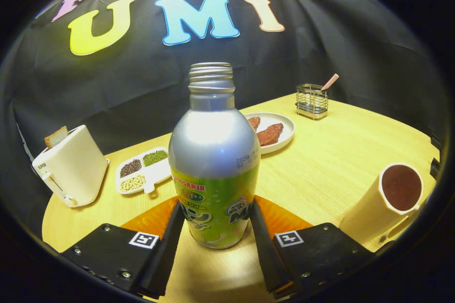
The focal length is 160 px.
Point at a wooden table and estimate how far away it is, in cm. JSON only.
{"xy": [338, 162], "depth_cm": 24.0}
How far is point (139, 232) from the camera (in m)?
0.069
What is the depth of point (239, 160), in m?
0.085
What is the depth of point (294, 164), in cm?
26.8
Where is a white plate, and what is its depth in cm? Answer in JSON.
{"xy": [287, 127], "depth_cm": 37.4}
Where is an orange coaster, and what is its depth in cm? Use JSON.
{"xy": [150, 221], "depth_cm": 9.1}
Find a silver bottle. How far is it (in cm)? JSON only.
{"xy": [213, 148], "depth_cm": 8.2}
